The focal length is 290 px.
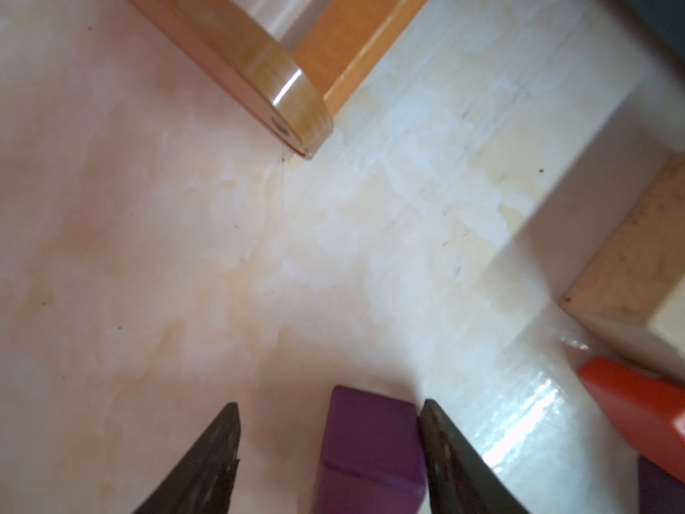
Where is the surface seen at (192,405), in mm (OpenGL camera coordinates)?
(-56, -52, -105)

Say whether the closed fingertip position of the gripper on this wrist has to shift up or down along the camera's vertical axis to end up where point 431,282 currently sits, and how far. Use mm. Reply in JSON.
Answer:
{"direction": "up", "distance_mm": 40}

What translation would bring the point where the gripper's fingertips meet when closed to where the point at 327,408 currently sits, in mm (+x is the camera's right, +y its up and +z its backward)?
(0, -2, -7)

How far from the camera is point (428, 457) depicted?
91 millimetres

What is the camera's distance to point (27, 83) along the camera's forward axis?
0.108 metres

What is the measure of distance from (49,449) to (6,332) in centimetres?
4.7

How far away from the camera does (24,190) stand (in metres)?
0.108

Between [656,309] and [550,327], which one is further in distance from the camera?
[550,327]

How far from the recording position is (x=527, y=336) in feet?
0.331

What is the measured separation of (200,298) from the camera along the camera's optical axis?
0.105 meters

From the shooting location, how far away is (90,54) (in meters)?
0.107

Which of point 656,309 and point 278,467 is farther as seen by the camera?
point 278,467

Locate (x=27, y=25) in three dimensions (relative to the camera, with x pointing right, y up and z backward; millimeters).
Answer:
(-128, 88, -108)

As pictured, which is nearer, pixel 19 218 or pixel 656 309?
pixel 656 309

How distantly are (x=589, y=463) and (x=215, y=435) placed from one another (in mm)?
119

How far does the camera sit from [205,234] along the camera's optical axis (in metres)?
0.105

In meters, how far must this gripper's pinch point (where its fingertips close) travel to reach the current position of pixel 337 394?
0.007

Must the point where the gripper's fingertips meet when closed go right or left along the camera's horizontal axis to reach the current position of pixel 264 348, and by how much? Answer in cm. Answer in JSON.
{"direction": "left", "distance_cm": 2.3}

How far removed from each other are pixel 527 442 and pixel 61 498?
0.174 meters

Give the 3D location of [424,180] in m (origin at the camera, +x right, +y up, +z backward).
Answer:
(0.028, 0.025, -0.102)

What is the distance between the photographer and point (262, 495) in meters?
0.105

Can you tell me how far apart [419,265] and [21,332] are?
0.514ft

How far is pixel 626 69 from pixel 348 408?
13.9 cm

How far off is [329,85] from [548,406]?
11.8 centimetres

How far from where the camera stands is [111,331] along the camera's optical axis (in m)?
0.107
